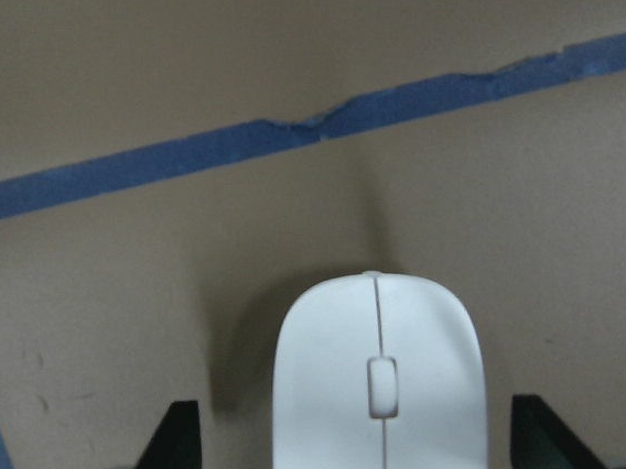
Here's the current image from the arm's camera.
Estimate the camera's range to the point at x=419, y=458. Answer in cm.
The point at x=419, y=458 appears at a camera distance of 13.8 cm.
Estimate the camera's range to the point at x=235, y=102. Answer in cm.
The point at x=235, y=102 appears at a camera distance of 14.1 cm.
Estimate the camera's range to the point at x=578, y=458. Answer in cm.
The point at x=578, y=458 appears at a camera distance of 11.2 cm.
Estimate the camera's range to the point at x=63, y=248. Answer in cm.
The point at x=63, y=248 appears at a camera distance of 14.5 cm.
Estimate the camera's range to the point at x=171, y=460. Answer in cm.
The point at x=171, y=460 appears at a camera distance of 11.8 cm.
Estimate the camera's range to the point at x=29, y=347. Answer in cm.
The point at x=29, y=347 appears at a camera distance of 15.0 cm.
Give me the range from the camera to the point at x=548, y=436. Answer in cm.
The point at x=548, y=436 has a depth from the camera of 12.2 cm.
